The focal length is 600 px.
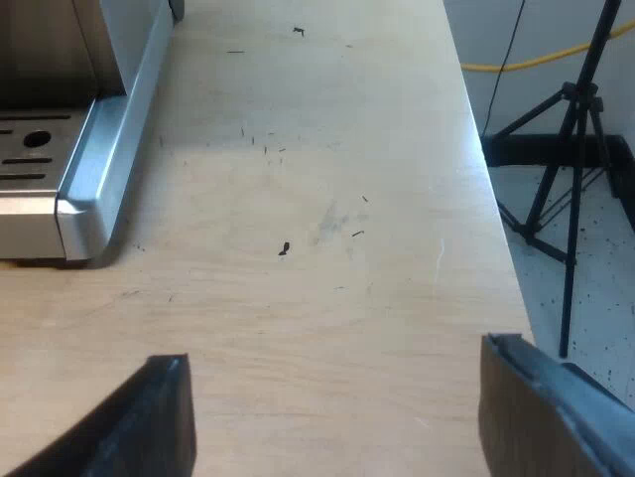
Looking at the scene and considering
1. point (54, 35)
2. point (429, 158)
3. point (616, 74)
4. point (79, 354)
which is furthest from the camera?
point (616, 74)

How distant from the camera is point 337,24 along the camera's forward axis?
25.44 inches

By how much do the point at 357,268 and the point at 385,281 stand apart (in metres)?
0.02

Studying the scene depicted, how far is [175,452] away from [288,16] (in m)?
0.62

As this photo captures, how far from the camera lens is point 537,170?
1.53 m

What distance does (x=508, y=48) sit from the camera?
3.851 ft

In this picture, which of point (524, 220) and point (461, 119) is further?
point (524, 220)

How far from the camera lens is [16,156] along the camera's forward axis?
41.7 centimetres

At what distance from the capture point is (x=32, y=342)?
1.275 feet

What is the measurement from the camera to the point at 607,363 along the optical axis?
1201mm

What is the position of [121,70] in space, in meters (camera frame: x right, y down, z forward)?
(-0.154, -0.135, 0.461)

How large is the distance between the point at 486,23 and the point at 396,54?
2.020 ft

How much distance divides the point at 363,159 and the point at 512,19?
780 millimetres

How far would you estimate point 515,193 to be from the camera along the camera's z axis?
4.842 feet

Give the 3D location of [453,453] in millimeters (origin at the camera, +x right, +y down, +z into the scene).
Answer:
(71, 114, 342)

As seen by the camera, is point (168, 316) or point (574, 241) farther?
point (574, 241)

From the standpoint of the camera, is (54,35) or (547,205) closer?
(54,35)

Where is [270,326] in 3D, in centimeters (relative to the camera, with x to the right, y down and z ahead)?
(-3.7, 5.0, 39.7)

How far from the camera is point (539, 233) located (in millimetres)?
1390

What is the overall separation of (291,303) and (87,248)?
14.1 centimetres

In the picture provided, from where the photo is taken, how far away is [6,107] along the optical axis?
0.45 metres

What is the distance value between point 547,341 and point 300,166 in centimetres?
87.7

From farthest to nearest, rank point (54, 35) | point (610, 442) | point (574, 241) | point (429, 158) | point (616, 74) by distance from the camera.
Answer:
point (616, 74) > point (574, 241) > point (429, 158) > point (54, 35) > point (610, 442)
